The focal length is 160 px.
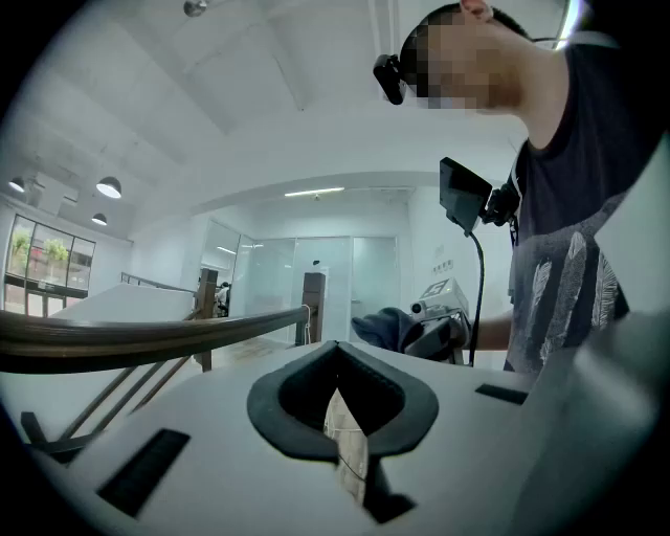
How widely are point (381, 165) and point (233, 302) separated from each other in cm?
368.7

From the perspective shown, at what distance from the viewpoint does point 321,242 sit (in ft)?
10.834

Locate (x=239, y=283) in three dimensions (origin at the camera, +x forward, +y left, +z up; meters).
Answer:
(3.287, 2.186, -0.384)

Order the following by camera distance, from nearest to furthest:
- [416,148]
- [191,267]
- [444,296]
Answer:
[444,296] → [416,148] → [191,267]

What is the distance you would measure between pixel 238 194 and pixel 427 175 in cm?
197.0

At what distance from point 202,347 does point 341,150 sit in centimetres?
166.8

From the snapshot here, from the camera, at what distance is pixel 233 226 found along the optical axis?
3.011 m

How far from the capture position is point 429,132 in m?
1.118

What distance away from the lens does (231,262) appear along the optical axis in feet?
10.394

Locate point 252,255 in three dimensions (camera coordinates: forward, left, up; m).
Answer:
(3.580, 1.989, 0.254)

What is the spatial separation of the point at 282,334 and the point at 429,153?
383.2 centimetres

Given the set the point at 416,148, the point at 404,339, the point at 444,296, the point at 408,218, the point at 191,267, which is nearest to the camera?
the point at 404,339

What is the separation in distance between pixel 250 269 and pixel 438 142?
4.039 metres

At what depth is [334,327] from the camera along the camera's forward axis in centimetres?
296.4

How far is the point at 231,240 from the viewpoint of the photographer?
3112mm

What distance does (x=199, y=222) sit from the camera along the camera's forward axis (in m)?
2.254

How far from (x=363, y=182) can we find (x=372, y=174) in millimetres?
131

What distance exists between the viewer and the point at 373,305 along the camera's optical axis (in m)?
2.958

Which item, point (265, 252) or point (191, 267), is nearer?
point (191, 267)

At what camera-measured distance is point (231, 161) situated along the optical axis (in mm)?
1607

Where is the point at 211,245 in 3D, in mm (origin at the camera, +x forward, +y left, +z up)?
(2650, 2422, 414)

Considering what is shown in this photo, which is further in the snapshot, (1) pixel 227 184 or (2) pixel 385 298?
(2) pixel 385 298

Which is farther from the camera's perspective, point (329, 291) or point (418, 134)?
point (329, 291)
